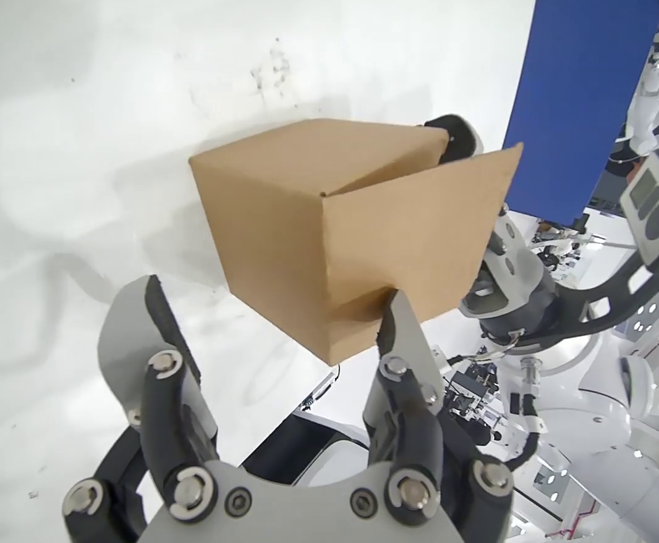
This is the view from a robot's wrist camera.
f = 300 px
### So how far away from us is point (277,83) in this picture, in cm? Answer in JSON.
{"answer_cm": 14.8}

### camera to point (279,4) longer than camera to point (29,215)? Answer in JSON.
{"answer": true}

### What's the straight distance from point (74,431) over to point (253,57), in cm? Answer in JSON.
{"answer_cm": 19.9}

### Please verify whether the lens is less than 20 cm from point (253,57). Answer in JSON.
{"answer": true}

